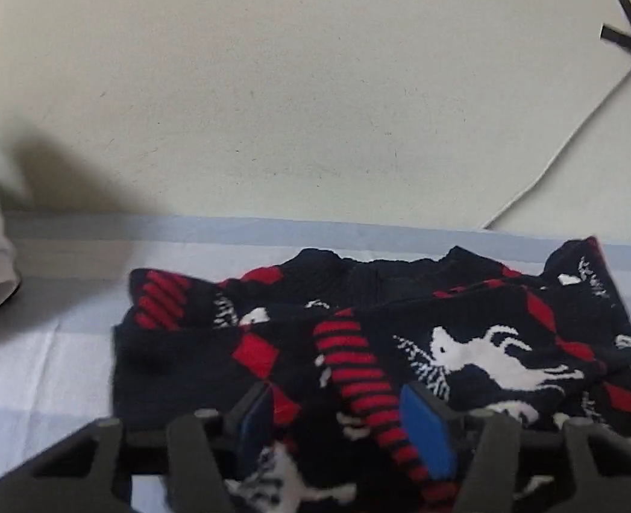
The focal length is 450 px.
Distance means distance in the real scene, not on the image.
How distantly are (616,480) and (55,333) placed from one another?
26.1 centimetres

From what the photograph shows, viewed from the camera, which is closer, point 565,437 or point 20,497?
point 20,497

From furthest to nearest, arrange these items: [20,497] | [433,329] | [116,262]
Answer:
[116,262] > [433,329] > [20,497]

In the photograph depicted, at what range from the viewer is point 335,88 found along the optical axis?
1.201ft

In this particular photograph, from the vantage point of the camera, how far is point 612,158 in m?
0.440

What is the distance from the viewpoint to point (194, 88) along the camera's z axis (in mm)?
346

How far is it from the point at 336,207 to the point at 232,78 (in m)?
0.154

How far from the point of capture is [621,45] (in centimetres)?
37.1

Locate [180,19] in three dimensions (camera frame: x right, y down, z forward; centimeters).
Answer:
(-11.0, -19.1, 31.4)

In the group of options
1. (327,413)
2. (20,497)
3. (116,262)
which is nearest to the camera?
(20,497)

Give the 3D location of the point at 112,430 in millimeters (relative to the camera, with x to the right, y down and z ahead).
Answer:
(-45, 37, 86)

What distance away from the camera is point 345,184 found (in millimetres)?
411

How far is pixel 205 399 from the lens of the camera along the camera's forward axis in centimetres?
17.4

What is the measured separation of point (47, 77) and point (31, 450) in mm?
302

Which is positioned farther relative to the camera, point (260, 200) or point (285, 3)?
point (260, 200)

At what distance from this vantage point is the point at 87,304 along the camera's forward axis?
252mm

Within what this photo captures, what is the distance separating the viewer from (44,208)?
0.368 m

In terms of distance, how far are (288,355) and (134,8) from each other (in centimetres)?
29.7

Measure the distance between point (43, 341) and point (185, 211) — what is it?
0.203 m

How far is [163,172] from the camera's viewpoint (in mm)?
375

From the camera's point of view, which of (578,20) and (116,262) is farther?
(578,20)

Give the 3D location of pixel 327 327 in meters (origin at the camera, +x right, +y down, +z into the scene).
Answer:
(0.006, 0.034, 0.213)

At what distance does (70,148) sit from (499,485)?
15.75 inches
